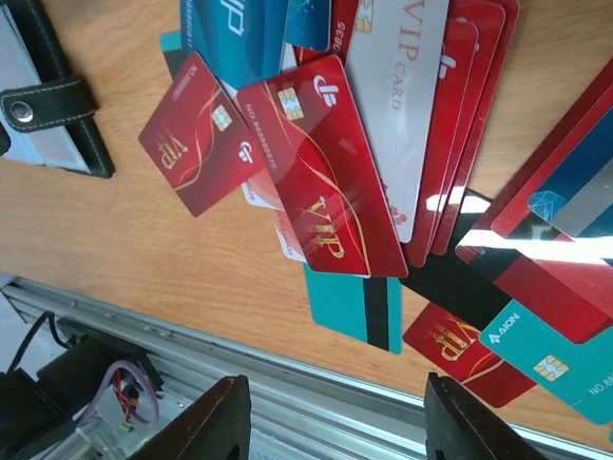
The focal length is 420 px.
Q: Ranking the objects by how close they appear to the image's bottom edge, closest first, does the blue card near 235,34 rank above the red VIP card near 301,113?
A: No
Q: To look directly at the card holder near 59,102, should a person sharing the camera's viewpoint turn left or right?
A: Left
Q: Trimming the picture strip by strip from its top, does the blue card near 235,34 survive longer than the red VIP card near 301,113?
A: No
